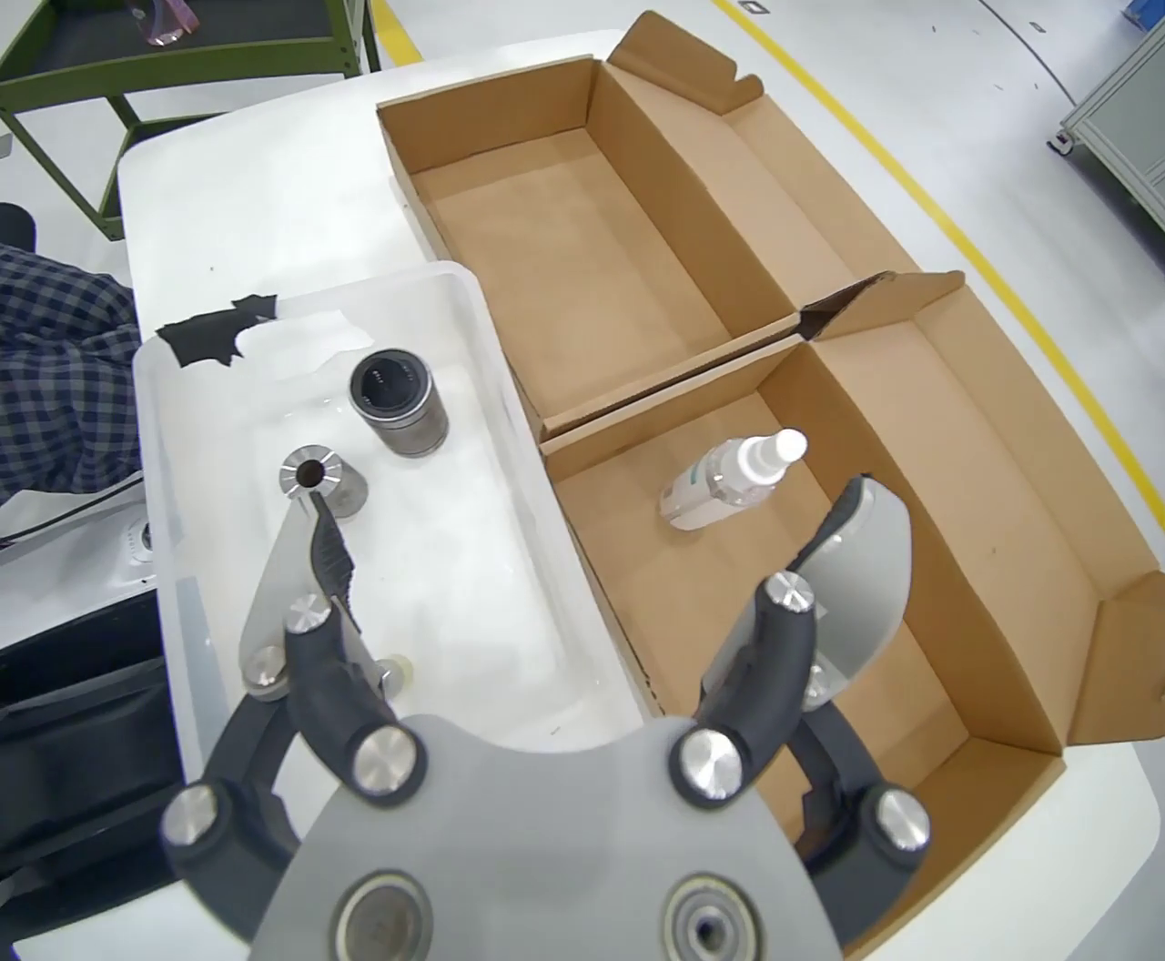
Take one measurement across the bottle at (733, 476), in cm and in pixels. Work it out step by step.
Physical span: about 3.8 cm
Edge pixels: (720, 444), (746, 508)
Apparent span = sqrt((746 - 720)^2 + (508 - 444)^2) = 69 px
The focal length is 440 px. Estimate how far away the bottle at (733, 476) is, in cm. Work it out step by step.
Depth = focal length * physical span / apparent span = 440 * 3.8 / 69 = 24.2 cm
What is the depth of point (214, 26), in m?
0.70
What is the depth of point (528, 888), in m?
0.05
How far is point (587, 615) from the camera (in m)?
0.21
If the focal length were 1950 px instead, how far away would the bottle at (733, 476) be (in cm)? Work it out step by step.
Depth = focal length * physical span / apparent span = 1950 * 3.8 / 69 = 107.4 cm
